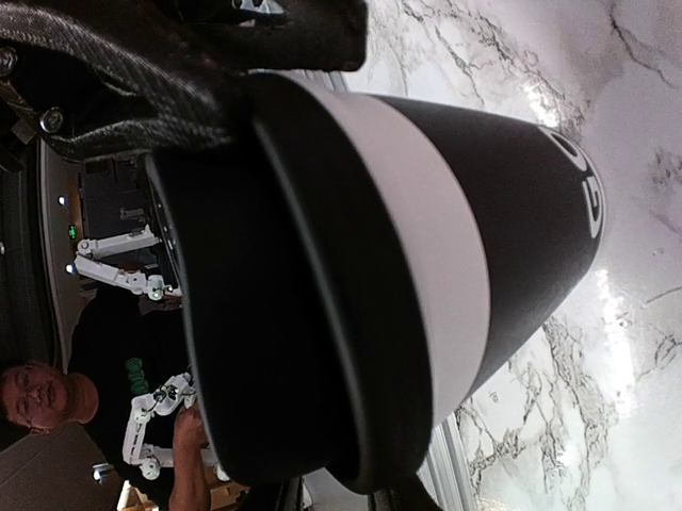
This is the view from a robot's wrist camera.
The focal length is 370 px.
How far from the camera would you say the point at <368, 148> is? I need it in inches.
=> Around 2.1 in.
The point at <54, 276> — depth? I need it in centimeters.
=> Around 343.6 cm.
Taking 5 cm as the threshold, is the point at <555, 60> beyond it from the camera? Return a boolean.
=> True
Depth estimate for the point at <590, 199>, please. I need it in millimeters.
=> Around 95 mm.
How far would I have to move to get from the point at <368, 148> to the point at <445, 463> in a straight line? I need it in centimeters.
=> Around 23.4 cm.
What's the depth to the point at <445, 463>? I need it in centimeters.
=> Around 21.1 cm.
